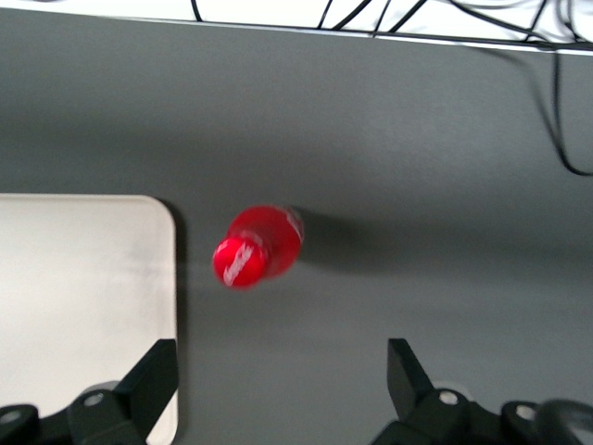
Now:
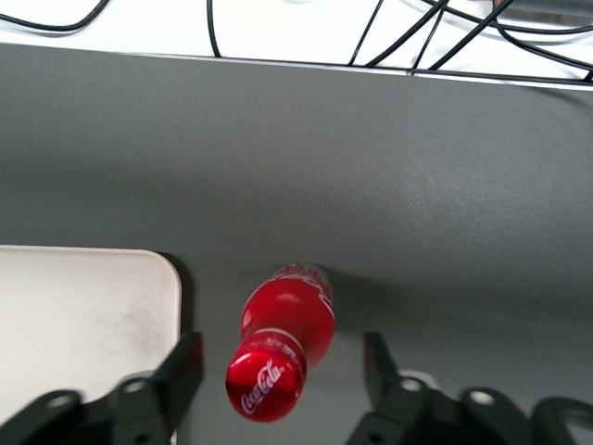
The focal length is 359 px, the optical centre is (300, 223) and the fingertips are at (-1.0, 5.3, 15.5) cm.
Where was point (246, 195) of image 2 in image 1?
[229, 146]
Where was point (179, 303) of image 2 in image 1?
[174, 242]
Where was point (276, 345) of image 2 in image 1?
[248, 236]
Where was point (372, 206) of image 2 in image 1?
[339, 154]
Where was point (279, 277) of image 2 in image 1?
[256, 206]
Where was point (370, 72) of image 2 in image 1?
[336, 35]
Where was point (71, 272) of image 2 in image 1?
[77, 216]
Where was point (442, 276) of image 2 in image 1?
[398, 214]
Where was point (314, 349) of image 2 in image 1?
[282, 254]
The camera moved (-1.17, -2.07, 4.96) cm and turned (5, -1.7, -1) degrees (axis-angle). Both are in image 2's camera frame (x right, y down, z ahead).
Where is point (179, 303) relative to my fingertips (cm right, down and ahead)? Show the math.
Same point in image 1: (174, 242)
Lens distortion: small
Without the rotation = (174, 242) rotated by (-5, 1.7, 1) degrees = (184, 271)
Shift in y = 271 - 303 = -32 px
Pixels from centre = 271 - 223 = 48 px
Depth = (focal length * move down - pixels from centre * move ahead) / shift = (359 * (-2.07) - 48 * 4.96) / (-32) = (-743.13 - 238.08) / (-32) = -981.21 / (-32) = 30.7 cm
Right of the camera ~ -10.5 cm
Down from the camera ~ 6.9 cm
From the fingertips = (right, down, depth) - fingertips = (-10.5, 6.9, 30.7) - (-1.0, 5.3, 15.5) = (-9.5, 1.6, 15.2) cm
Would the fingertips close on that exact spot? no
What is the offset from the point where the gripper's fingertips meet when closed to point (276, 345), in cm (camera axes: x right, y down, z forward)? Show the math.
Same point in image 1: (248, 236)
Lens distortion: small
Without the rotation = (248, 236) rotated by (-5, 1.7, 1) degrees = (258, 267)
Shift in y = 267 - 345 = -78 px
Pixels from centre = 267 - 223 = 44 px
Depth = (focal length * move down - pixels from centre * move ahead) / shift = (359 * (-2.07) - 44 * 4.96) / (-78) = (-743.13 - 218.24) / (-78) = -961.37 / (-78) = 12.3 cm
Right of the camera = (x - centre x) * depth / focal length = (276 - 300) * 12.3 / 359 = -0.8 cm
Down from the camera = (y - centre y) * depth / focal length = (345 - 223) * 12.3 / 359 = 4.2 cm
From the fingertips = (right, down, depth) - fingertips = (-0.8, 4.2, 12.3) - (-1.0, 5.3, 15.5) = (0.2, -1.1, -3.2) cm
Would the fingertips close on that exact spot? maybe
